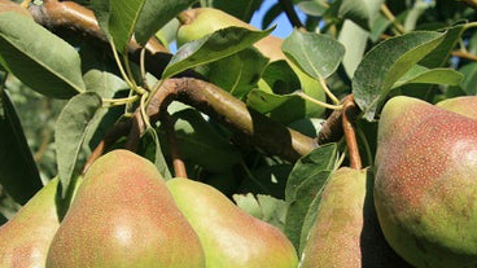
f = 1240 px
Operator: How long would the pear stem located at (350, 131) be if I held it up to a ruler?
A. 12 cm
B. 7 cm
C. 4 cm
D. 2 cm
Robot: C.
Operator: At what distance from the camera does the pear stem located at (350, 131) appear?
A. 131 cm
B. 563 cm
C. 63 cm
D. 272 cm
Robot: C.
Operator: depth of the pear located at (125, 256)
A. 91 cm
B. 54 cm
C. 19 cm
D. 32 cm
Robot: B.
